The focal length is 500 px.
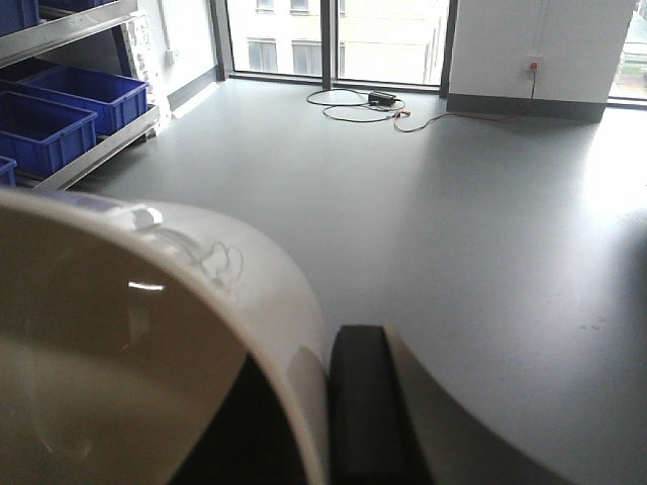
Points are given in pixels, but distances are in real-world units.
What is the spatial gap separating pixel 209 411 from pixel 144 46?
9.538 ft

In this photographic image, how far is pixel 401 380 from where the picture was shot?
92 mm

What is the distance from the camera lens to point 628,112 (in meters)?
3.04

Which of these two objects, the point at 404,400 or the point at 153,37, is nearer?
the point at 404,400

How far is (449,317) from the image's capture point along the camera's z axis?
1589mm

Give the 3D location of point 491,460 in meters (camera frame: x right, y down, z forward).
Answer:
(0.023, 0.033, 0.071)

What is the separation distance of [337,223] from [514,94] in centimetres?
159.7

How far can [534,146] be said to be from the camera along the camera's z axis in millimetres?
2663

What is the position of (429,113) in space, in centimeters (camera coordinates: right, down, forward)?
(64.0, -68.3, 307.7)

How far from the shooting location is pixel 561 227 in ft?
6.58

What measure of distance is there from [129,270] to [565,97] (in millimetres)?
3205

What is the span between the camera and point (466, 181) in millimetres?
2347

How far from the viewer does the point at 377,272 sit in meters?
1.79

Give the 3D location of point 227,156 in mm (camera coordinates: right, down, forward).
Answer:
(-512, -360, 2618)

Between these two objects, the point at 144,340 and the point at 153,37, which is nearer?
the point at 144,340

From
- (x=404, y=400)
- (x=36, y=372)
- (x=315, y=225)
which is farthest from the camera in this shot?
(x=315, y=225)

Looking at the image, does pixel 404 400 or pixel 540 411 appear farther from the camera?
pixel 540 411

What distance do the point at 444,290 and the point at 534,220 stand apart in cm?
62.6

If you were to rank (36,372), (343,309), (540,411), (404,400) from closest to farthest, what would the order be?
(404,400) < (36,372) < (540,411) < (343,309)

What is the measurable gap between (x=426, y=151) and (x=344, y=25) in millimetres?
1257

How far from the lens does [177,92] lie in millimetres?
3140

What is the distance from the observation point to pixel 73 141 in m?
2.07

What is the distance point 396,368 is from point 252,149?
2668mm
